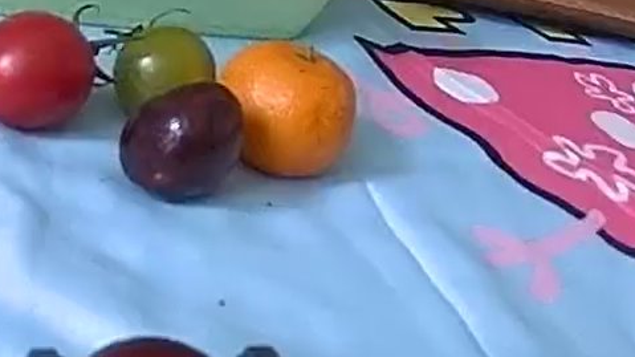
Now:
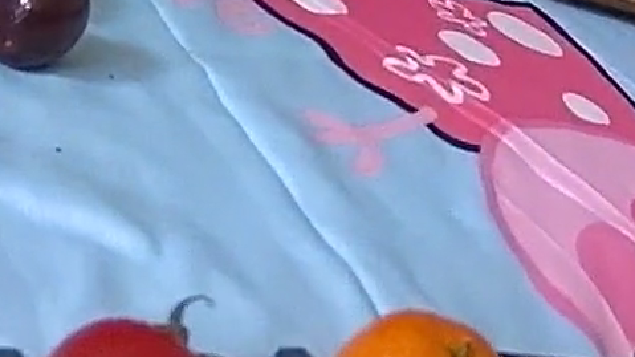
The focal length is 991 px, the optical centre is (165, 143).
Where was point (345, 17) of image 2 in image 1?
[498, 106]
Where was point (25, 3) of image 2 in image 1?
[175, 128]
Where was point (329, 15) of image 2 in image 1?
[481, 104]
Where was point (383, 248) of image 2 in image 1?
out of view
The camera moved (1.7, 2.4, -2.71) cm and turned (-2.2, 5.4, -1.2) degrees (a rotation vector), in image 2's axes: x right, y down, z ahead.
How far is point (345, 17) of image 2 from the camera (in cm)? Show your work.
Match in image 1: (498, 106)
Lens distortion: too large to triangulate
Depth by eye ~ 37.3 cm
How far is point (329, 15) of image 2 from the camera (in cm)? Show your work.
Match in image 1: (481, 104)
Lens distortion: too large to triangulate
Depth by eye ~ 37.0 cm
